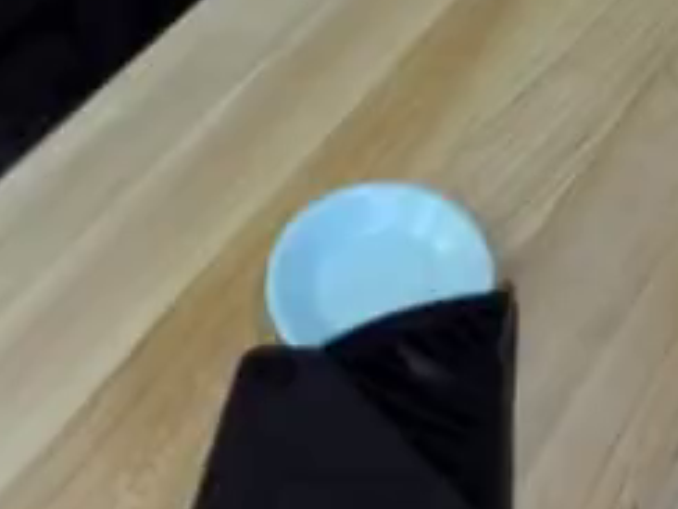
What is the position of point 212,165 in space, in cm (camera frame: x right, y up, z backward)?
(-4.7, 3.4, -40.6)

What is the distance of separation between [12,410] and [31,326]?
0.101 feet

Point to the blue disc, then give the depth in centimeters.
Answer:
(376,257), 37.5 centimeters

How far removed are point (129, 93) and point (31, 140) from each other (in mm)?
1139

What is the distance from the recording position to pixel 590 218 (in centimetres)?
38.1

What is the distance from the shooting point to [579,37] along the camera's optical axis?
0.427 metres

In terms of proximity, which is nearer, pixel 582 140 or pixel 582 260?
pixel 582 260

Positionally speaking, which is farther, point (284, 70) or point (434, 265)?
point (284, 70)

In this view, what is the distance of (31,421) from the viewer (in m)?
0.359

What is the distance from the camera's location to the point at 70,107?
1534 millimetres

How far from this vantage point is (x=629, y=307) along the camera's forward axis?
0.361m

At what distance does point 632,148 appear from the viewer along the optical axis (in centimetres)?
39.6

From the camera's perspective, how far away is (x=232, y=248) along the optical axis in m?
0.387

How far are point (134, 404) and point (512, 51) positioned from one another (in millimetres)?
208

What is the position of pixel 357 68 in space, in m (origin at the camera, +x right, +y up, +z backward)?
(0.008, 0.078, -0.426)

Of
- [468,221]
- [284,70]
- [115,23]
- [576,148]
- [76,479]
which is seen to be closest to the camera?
[76,479]

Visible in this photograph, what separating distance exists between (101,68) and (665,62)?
86.0 centimetres

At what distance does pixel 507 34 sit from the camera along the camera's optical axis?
431 millimetres
